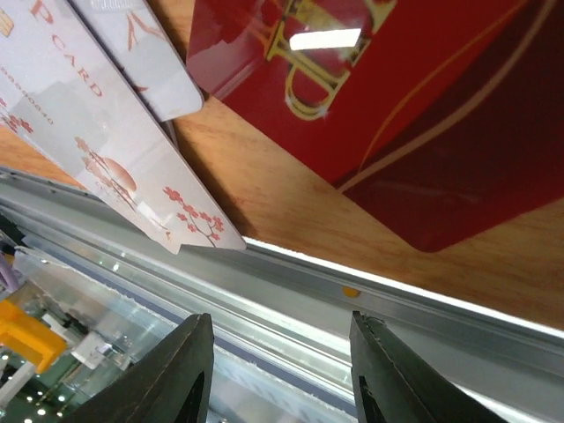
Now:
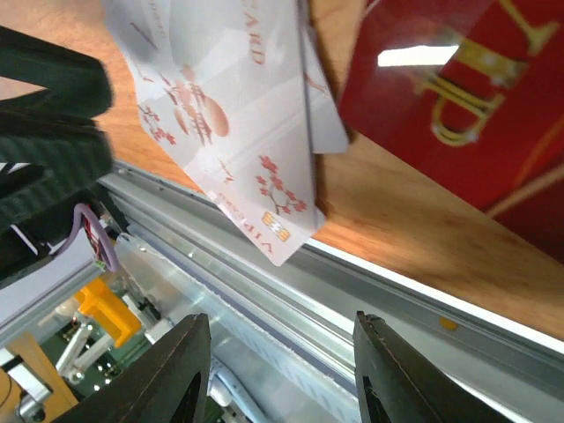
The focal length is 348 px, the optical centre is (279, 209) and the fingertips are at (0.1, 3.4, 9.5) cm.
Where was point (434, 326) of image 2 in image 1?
[340, 297]
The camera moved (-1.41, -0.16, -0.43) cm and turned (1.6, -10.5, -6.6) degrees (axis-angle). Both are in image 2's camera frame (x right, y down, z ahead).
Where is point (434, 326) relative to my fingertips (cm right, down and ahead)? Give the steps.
Same point in image 1: (340, 297)
Lens distortion: small
With the camera's turn undone = (340, 297) rotated by (-1.6, 10.5, 6.6) degrees = (397, 323)
Disparity in x = 397 − 434 = -37 px
Pixels from centre = 397 − 279 = 118 px
Depth = (focal length × move right − pixels from centre × move ahead) / disparity = (348 × (-1.41) − 118 × (-0.43)) / (-37) = (-490.68 − (-50.74)) / (-37) = -439.94 / (-37) = 11.9 cm
Right of the camera = (x − centre x) × depth / focal length = (434 − 279) × 11.9 / 348 = 5.3 cm
Down from the camera = (y − centre y) × depth / focal length = (326 − 209) × 11.9 / 348 = 4.0 cm
From the fingertips = (right, down, depth) − fingertips = (5.3, 4.0, 11.9) − (0.1, 3.4, 9.5) = (5.2, 0.6, 2.4) cm
Is that point where the fingertips would close? no
